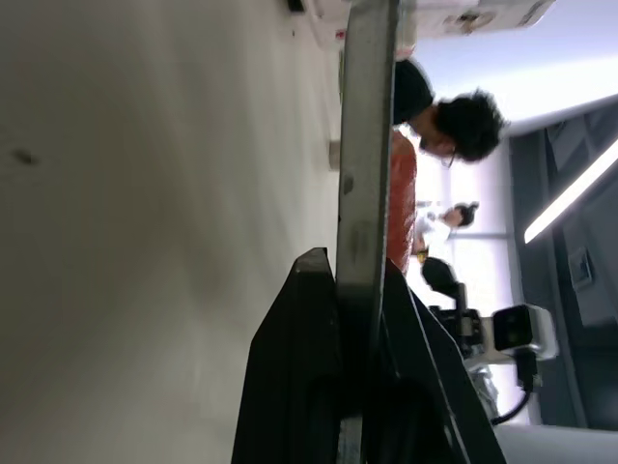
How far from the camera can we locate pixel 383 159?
60 millimetres

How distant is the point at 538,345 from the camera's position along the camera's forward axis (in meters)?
0.383

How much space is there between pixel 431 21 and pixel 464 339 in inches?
12.26

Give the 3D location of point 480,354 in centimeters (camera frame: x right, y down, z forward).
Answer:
(18.5, 13.1, 40.9)

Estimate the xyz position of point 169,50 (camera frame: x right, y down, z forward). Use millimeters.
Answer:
(-43, -57, 117)

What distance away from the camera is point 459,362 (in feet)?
0.204

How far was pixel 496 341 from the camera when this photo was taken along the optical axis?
0.404m

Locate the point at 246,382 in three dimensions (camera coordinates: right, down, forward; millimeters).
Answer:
(-10, 24, 60)

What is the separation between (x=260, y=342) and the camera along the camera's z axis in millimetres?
64

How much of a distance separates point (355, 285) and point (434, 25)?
308 millimetres

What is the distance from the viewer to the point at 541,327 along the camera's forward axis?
39.2 cm

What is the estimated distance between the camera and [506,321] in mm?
408

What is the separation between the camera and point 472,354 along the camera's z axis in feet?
1.339

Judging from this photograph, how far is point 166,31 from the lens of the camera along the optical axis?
11.7cm

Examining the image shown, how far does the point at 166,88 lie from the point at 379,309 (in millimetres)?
95
